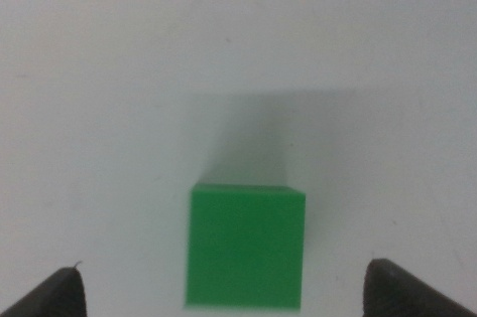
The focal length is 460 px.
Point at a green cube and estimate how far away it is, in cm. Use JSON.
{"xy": [247, 217], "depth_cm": 19.5}
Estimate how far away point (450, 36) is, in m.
0.25
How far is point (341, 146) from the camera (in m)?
0.24
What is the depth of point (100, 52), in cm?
24.2
